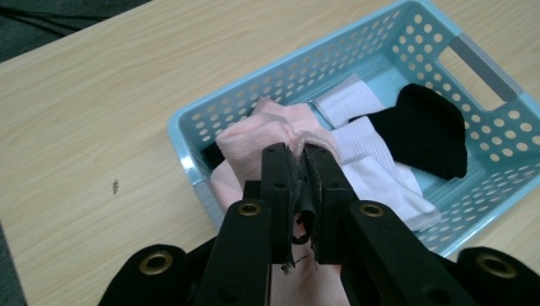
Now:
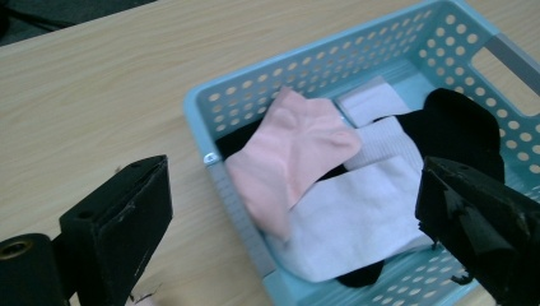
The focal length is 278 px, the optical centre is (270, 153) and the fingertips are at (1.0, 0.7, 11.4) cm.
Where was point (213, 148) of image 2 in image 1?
[196, 166]
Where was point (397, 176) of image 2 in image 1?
[369, 175]
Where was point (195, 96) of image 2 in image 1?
[178, 119]
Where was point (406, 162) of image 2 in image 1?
[377, 161]
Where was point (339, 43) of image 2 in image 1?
[310, 54]
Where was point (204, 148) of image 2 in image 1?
[188, 169]
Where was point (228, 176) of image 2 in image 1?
[213, 193]
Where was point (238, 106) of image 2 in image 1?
[220, 119]
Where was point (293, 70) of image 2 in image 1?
[269, 82]
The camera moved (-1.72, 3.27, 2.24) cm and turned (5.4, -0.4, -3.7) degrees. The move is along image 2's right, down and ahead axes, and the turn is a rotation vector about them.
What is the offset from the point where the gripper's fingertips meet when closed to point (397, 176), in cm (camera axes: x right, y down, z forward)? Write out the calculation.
Match in image 1: (369, 175)
Lens distortion: small
Corrected for the turn = (369, 175) rotated by (-5.4, 0.4, 3.7) degrees = (370, 208)
Shift in y = 208 - 176 = 32 px
Pixels from centre = 208 - 153 = 55 px
Depth = (focal length * move down - pixels from centre * move ahead) / shift = (278 * 3.27 - 55 * 2.24) / 32 = (909.06 - 123.2) / 32 = 785.86 / 32 = 24.6 cm
Right of the camera ~ 11.4 cm
Down from the camera ~ 2.1 cm
From the fingertips = (right, down, depth) - fingertips = (11.4, 2.1, 24.6) - (1.0, 0.7, 11.4) = (10.4, 1.4, 13.2) cm
Would the fingertips close on that exact spot? no
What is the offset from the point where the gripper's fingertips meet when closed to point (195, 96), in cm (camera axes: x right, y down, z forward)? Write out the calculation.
Match in image 1: (178, 119)
Lens distortion: small
Corrected for the turn = (178, 119) rotated by (-5.4, 0.4, 3.7) degrees = (182, 140)
Shift in y = 140 - 96 = 44 px
Pixels from centre = 140 - 153 = -13 px
Depth = (focal length * move down - pixels from centre * move ahead) / shift = (278 * 3.27 - (-13) * 2.24) / 44 = (909.06 - (-29.12)) / 44 = 938.18 / 44 = 21.3 cm
Right of the camera = (x - centre x) * depth / focal length = (195 - 270) * 21.3 / 278 = -5.7 cm
Down from the camera = (y - centre y) * depth / focal length = (96 - 153) * 21.3 / 278 = -4.4 cm
From the fingertips = (right, down, depth) - fingertips = (-5.7, -4.4, 21.3) - (1.0, 0.7, 11.4) = (-6.7, -5.1, 9.9) cm
Would the fingertips close on that exact spot? no
